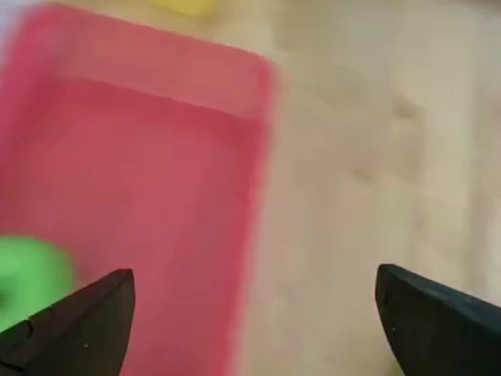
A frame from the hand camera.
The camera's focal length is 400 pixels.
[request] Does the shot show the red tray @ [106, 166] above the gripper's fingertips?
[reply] yes
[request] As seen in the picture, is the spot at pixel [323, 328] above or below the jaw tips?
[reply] below
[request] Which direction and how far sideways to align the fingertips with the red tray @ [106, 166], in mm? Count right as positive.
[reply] -98
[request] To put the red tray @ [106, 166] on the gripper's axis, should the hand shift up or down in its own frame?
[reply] down
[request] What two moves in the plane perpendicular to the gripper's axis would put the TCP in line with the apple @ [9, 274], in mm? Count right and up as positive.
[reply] (-121, -50)
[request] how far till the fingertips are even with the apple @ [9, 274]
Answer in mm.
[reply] 93
